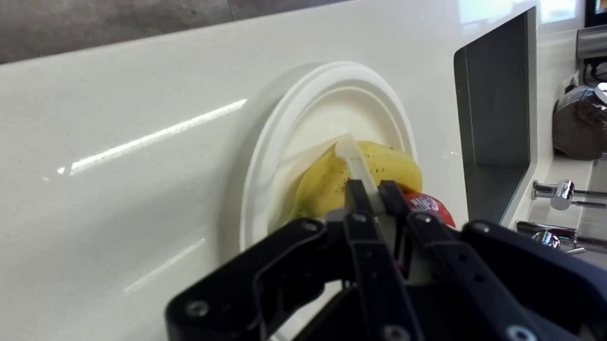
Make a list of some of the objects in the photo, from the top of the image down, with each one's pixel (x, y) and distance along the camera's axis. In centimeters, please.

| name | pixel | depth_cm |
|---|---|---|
| white plate | [334, 100] | 27.7 |
| chrome faucet | [561, 194] | 83.8 |
| chrome faucet | [553, 236] | 73.1 |

